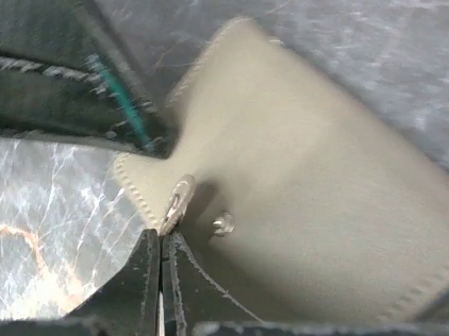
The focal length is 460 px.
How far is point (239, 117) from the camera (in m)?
0.154
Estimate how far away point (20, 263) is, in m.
0.218
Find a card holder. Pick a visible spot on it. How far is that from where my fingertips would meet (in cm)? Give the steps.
Where the fingertips would meet: at (161, 238), depth ≈ 15.0 cm
Card holder: at (339, 235), depth ≈ 13.1 cm
Forward = object depth − fingertip depth = 13.1 − 15.0 = -1.9 cm
Right of the fingertips ≈ 5.1 cm
Down from the fingertips ≈ -0.3 cm
Distance = √(forward² + right² + down²) = √((-1.9)² + 5.1² + (-0.3)²) = 5.5 cm
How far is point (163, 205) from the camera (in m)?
0.165
